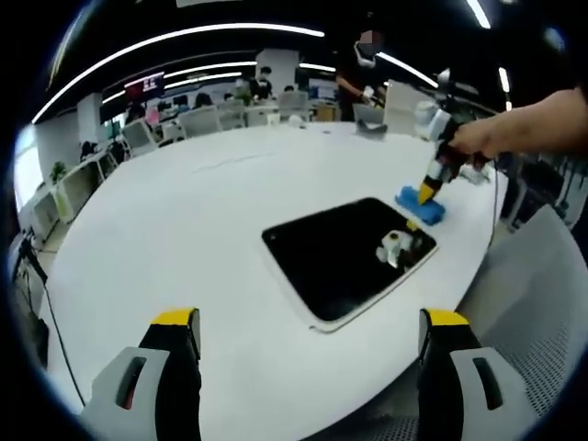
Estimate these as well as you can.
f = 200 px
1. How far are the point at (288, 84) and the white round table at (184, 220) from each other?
Approx. 551.0 centimeters.
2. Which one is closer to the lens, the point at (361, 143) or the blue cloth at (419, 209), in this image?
The blue cloth at (419, 209).
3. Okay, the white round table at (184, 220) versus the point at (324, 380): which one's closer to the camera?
The point at (324, 380).
